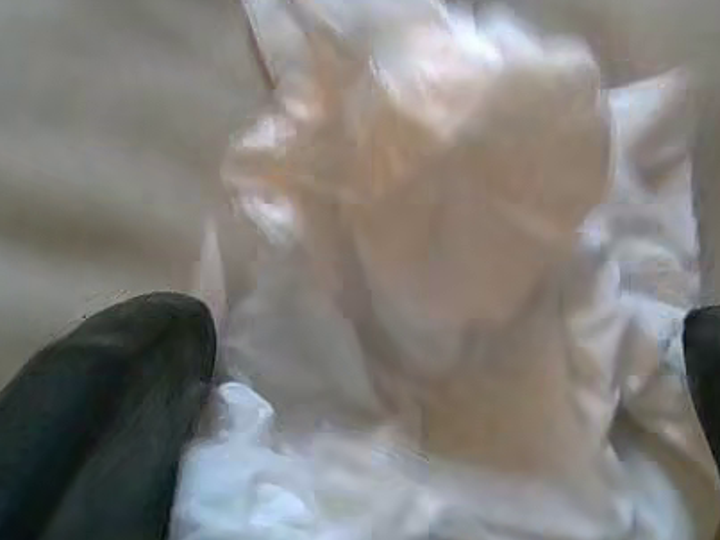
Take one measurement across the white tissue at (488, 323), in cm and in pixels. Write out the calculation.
Actual span ≈ 6.5 cm
Endpoints: (227, 283), (679, 353)
Span in pixels = √((679 - 227)² + (353 - 283)²) = 457 px
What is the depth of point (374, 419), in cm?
9.7
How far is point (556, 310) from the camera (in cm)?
9.3
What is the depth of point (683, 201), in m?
0.11
